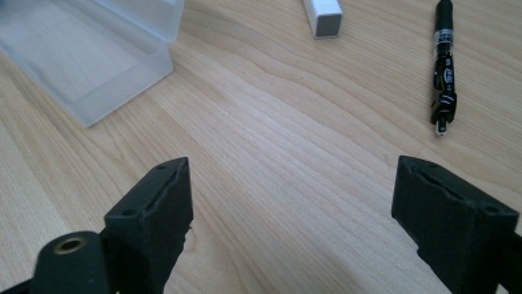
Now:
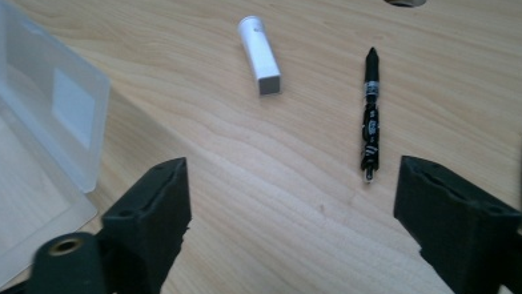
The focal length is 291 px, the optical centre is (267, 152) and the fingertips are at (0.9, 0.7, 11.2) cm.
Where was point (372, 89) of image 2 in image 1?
[445, 37]
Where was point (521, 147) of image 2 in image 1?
out of view
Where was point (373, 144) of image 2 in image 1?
[450, 93]
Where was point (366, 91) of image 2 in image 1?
[439, 39]
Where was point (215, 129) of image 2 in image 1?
[265, 68]
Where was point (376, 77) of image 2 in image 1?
[450, 25]
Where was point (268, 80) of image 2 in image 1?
[328, 18]
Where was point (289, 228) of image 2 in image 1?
[350, 175]
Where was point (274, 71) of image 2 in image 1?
[336, 9]
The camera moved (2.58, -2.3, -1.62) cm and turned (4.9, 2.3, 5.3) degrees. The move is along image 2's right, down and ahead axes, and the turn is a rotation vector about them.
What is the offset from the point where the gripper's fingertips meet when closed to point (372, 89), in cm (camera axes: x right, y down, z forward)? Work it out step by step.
In image 1: (445, 37)
Lens distortion: small
With the camera's turn undone = (445, 37) rotated by (-4.9, -2.3, -5.3) degrees = (415, 53)
Parallax in x = 415 - 372 = 43 px
Pixels from centre = 415 - 267 = 148 px
Depth = (focal length × move right - pixels from centre × move ahead) / parallax = (291 × 2.58 - 148 × (-1.62)) / 43 = (750.78 - (-239.76)) / 43 = 990.54 / 43 = 23.0 cm
Right of the camera = (x - centre x) × depth / focal length = (372 - 267) × 23.0 / 291 = 8.3 cm
Down from the camera = (y - centre y) × depth / focal length = (89 - 152) × 23.0 / 291 = -5.0 cm
Offset = (right, down, depth) - fingertips = (8.3, -5.0, 23.0) - (0.9, 0.7, 11.2) = (7.4, -5.7, 11.8) cm
Between the fingers? no
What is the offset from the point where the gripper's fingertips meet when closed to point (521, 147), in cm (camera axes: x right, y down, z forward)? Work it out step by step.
In image 1: out of view, so can't triangulate
Estimated depth ≈ 19.5 cm
Right of the camera ≈ 17.3 cm
Down from the camera ≈ -0.4 cm
Offset = (right, down, depth) - fingertips = (17.3, -0.4, 19.5) - (0.9, 0.7, 11.2) = (16.4, -1.1, 8.3) cm
Between the fingers? no
